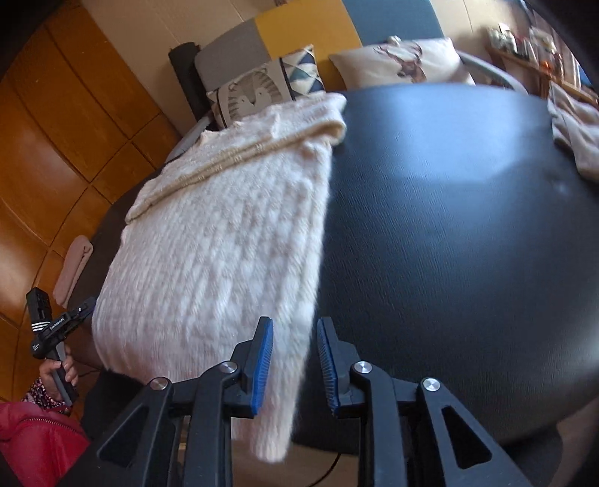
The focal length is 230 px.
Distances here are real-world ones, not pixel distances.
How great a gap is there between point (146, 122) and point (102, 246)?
3.455 ft

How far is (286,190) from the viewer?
8.57 inches

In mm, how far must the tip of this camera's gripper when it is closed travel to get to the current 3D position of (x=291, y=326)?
13

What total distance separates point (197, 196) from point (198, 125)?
0.799 metres

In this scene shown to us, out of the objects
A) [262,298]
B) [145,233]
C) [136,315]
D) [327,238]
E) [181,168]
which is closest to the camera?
[262,298]

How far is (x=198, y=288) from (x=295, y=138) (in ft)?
0.717

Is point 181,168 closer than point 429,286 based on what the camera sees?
No

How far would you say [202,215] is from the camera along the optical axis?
256 mm

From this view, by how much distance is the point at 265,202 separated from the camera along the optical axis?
21.8 cm

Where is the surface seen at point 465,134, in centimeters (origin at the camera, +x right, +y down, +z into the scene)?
(20.8, -15.6, 19.2)

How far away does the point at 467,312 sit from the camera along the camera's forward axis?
0.109m

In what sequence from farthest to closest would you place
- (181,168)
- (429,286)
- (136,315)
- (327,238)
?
(181,168) → (136,315) → (327,238) → (429,286)

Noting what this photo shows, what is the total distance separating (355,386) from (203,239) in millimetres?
206

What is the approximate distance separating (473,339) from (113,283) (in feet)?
1.428

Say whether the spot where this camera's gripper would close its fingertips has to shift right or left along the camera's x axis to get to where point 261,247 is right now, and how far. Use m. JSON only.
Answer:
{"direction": "left", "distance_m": 0.029}

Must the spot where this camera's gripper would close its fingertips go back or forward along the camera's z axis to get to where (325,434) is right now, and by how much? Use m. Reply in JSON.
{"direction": "back", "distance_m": 0.025}

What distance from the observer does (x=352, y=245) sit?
0.559 feet

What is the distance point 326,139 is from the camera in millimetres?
249

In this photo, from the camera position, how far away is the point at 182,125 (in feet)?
4.175

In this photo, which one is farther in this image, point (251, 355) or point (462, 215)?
point (462, 215)

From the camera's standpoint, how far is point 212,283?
185 millimetres

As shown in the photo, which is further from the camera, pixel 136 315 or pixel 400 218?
pixel 136 315

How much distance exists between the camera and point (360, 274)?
0.155 meters

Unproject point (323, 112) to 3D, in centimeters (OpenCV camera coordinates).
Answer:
(3.9, -21.0, 27.2)

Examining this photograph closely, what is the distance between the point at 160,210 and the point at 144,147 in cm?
117.3

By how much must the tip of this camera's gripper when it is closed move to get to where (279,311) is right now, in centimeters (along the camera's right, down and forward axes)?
(-1.2, -0.4, 1.9)

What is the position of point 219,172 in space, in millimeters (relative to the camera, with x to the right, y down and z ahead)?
(-114, -134, 314)
